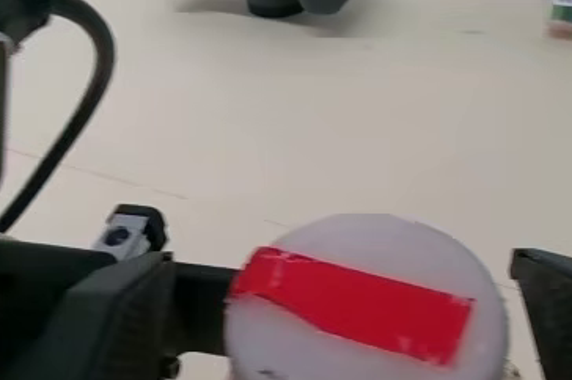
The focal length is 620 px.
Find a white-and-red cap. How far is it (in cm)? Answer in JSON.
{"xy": [365, 341], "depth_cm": 9.0}
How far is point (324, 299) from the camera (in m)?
0.10
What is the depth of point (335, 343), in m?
0.09
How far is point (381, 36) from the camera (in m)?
0.56
